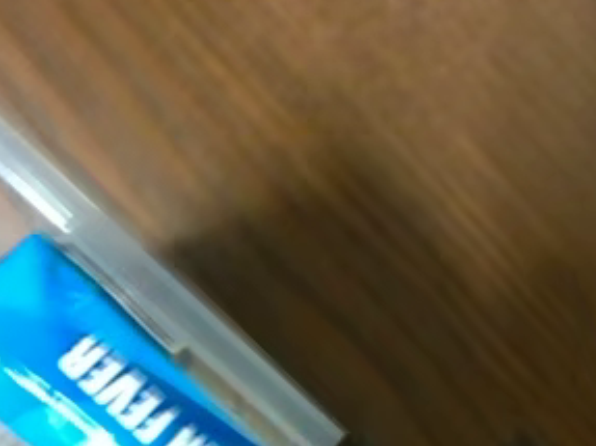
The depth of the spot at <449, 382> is 22 centimetres.
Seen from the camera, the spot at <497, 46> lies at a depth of 23 centimetres.
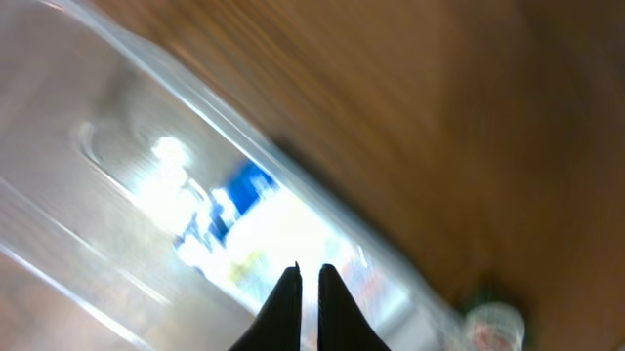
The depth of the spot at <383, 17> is 23 centimetres.
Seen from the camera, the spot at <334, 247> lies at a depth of 28 centimetres.
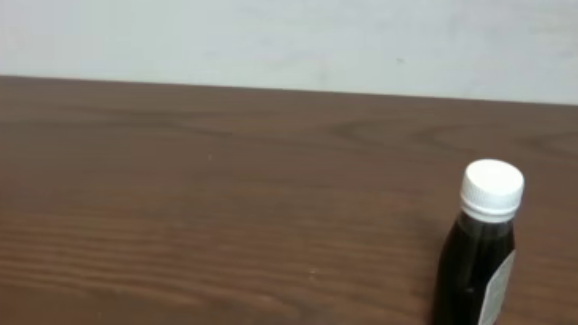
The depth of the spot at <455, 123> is 54 centimetres.
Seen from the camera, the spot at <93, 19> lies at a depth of 62 centimetres.
